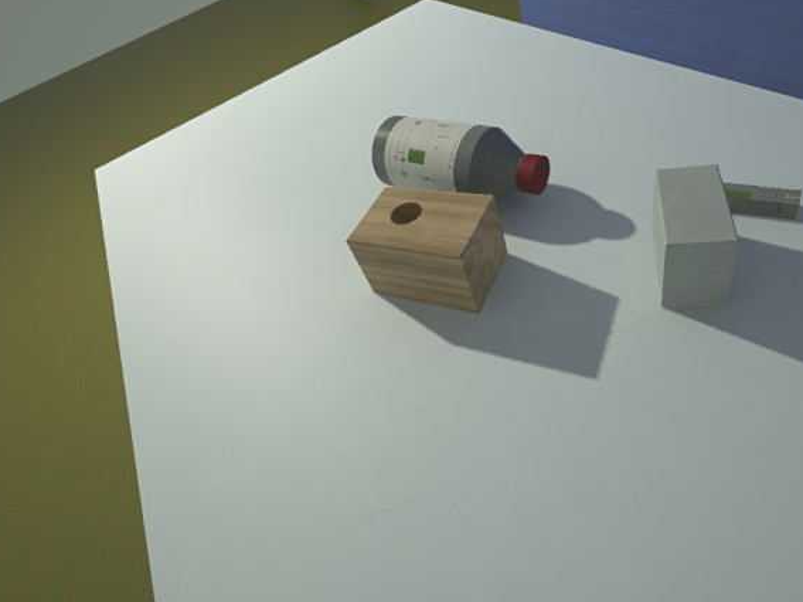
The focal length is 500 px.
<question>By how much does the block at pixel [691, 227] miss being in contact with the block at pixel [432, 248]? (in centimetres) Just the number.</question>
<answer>10.1</answer>
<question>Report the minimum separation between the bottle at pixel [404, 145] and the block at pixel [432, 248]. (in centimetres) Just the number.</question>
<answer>2.9</answer>
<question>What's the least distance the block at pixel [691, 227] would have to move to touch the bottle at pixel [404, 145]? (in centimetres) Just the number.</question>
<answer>8.3</answer>
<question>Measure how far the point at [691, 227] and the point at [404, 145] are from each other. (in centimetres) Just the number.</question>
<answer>23.0</answer>
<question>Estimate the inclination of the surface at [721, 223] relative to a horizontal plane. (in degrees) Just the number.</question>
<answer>0</answer>
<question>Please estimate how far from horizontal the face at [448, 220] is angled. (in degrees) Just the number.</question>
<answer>0</answer>
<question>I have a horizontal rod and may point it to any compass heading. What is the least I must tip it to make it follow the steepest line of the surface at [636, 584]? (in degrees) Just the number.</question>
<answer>0</answer>
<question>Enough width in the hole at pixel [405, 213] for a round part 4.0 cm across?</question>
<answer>No</answer>
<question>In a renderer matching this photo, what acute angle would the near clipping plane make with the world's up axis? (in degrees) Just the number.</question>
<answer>46</answer>
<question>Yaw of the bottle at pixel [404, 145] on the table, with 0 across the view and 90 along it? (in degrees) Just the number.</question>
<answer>37</answer>
